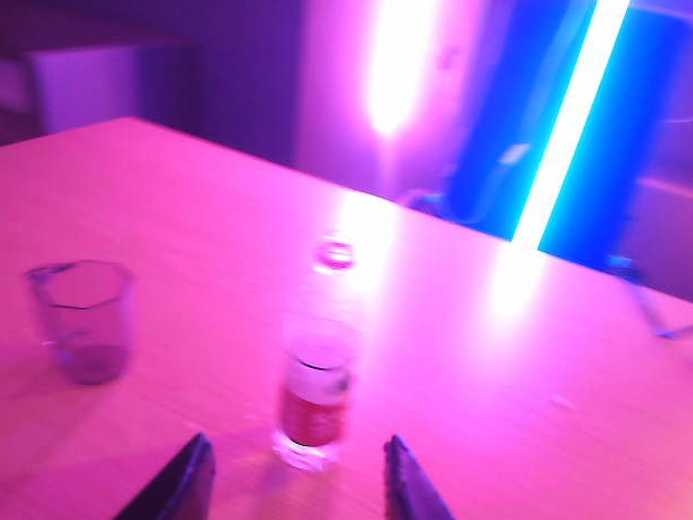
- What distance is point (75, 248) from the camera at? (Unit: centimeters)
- 70.6 centimeters.
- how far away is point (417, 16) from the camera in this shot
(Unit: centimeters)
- 145.1 centimeters.
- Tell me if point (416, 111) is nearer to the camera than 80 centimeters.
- No.
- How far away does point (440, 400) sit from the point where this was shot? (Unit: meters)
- 0.570 meters.
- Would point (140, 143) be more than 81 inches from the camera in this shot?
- No.
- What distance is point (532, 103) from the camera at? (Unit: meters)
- 1.285 meters.
